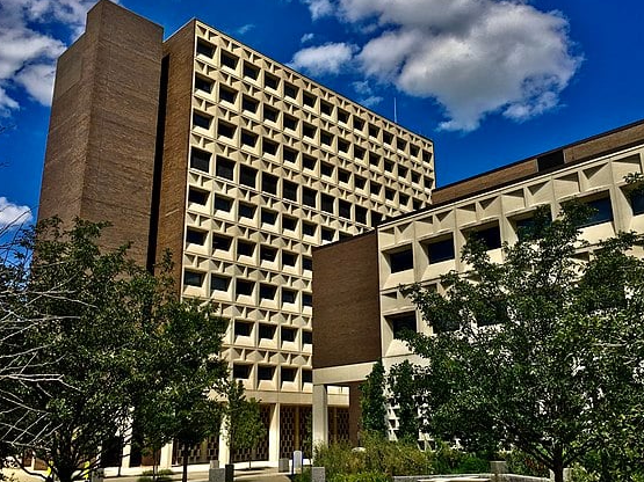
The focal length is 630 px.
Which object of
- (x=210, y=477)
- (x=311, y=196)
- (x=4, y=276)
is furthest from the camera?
(x=311, y=196)

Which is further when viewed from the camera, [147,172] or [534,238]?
[147,172]

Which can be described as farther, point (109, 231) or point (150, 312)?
point (109, 231)

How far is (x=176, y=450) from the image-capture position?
4321 centimetres

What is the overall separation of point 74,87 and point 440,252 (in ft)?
108

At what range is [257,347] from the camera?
48.1m

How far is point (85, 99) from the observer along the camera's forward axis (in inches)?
1854

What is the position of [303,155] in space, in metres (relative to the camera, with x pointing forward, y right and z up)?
(57.03, -1.67, 7.73)

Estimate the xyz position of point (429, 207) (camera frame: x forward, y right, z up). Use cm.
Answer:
(3275, 565, 173)

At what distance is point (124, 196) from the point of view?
4615 cm

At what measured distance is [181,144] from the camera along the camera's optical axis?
48834mm

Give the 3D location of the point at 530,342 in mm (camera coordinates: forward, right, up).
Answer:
(10939, 3672, -1784)

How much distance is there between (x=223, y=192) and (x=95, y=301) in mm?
37156

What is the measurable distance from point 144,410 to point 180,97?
41.3 metres

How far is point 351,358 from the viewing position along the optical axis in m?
34.6

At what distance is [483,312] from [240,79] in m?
45.1

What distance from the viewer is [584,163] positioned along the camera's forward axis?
26.8 meters

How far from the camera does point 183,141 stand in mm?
48704

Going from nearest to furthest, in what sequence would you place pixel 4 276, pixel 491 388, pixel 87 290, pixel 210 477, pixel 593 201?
pixel 4 276 < pixel 491 388 < pixel 87 290 < pixel 210 477 < pixel 593 201

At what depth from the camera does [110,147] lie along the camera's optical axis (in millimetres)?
46452

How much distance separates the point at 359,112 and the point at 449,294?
5313 centimetres

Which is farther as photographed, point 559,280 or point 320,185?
point 320,185

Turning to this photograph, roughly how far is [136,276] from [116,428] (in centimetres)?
338
